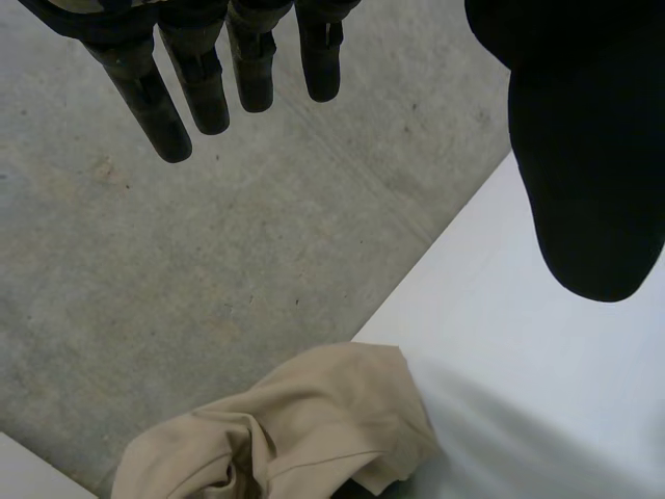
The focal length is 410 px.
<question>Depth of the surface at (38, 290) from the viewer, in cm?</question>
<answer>51.5 centimetres</answer>
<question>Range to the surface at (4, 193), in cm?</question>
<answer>50.3 centimetres</answer>
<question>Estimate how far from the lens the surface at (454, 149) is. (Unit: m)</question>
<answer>0.652 metres</answer>
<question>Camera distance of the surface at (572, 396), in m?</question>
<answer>0.250 metres</answer>
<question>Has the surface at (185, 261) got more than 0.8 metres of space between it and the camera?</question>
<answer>no</answer>
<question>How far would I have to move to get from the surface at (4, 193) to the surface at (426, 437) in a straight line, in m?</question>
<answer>0.562 metres</answer>
